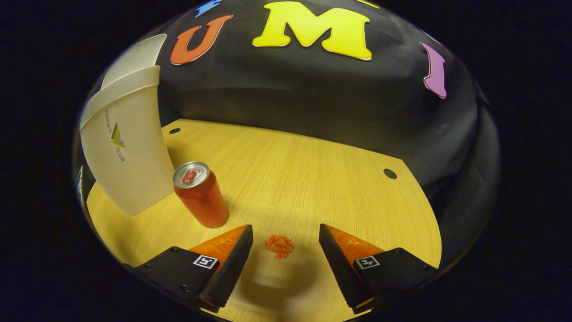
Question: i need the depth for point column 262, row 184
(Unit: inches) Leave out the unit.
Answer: 12.1

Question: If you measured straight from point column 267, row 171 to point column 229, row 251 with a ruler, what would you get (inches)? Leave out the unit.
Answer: 10.4

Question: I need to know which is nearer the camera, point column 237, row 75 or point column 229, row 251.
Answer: point column 229, row 251

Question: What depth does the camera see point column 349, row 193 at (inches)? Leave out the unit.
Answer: 12.4

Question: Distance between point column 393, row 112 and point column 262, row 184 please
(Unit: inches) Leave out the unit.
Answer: 19.3

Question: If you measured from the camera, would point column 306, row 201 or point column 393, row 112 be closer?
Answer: point column 306, row 201

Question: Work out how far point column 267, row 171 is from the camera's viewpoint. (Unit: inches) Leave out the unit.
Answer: 13.6

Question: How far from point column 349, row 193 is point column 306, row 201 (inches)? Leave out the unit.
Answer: 4.5

